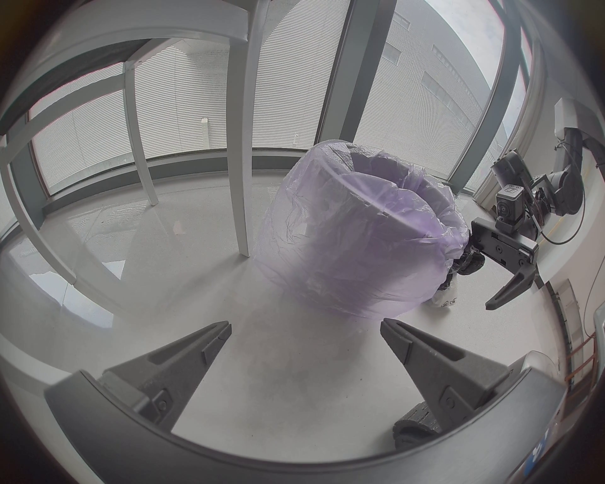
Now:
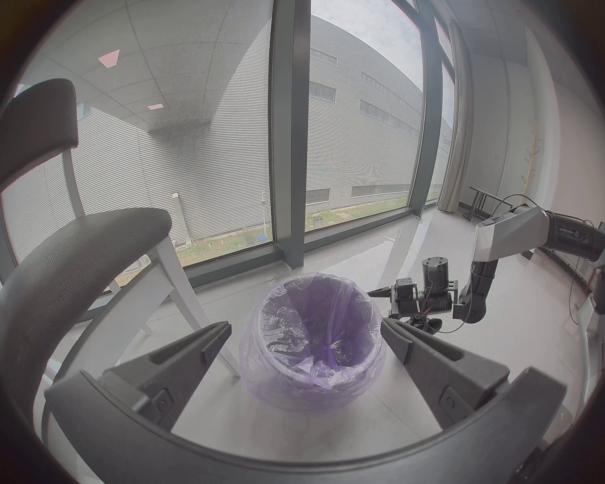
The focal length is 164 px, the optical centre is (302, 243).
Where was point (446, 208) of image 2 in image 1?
[481, 202]
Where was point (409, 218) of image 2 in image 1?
hidden
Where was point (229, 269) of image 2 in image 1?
[261, 160]
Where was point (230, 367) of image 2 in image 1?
[242, 234]
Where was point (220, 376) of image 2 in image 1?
[224, 253]
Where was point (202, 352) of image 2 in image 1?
on the gripper
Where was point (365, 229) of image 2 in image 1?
hidden
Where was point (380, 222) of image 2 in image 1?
hidden
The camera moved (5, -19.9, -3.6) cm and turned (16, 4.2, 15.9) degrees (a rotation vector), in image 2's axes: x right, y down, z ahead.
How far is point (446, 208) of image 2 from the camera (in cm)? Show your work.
Match in image 1: (481, 202)
Lens distortion: too large to triangulate
Estimated depth ≈ 166.3 cm
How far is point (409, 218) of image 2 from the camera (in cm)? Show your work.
Match in image 1: hidden, so can't triangulate
Estimated depth ≈ 133.5 cm
